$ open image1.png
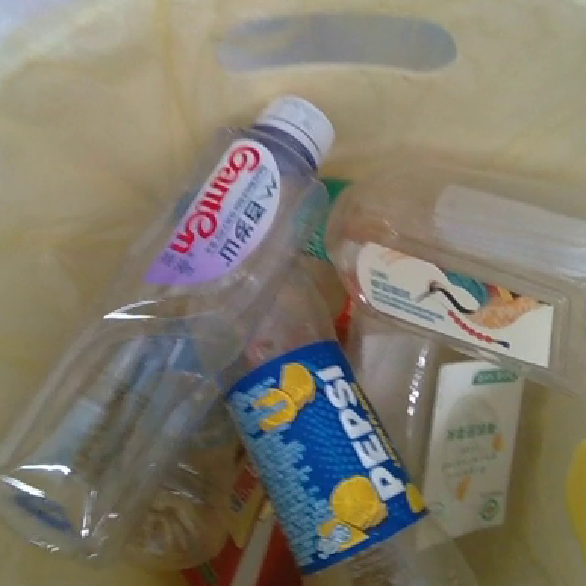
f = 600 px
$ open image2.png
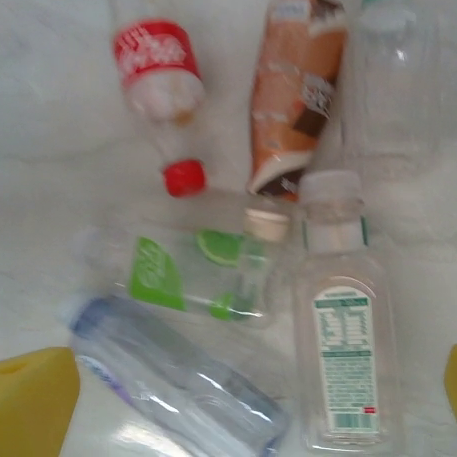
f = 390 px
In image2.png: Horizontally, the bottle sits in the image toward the right.
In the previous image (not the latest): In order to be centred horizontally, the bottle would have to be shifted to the right.
